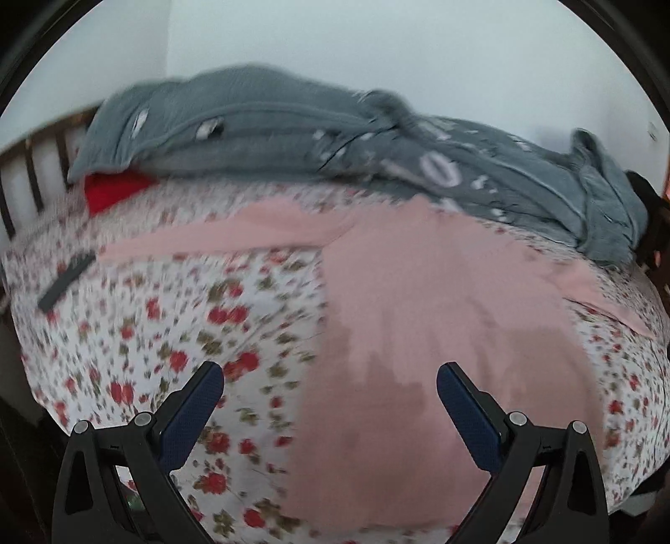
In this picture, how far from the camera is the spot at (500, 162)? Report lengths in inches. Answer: I'd say 18.2 inches.
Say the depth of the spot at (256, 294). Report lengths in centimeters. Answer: Somewhere near 27.7 centimeters.
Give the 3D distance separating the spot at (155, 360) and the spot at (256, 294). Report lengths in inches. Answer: It comes to 5.2 inches.
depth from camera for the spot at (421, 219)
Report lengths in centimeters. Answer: The depth is 45.1 centimeters.
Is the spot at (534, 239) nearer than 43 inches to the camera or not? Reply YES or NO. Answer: YES.
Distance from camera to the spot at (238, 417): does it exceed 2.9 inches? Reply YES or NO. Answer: YES.
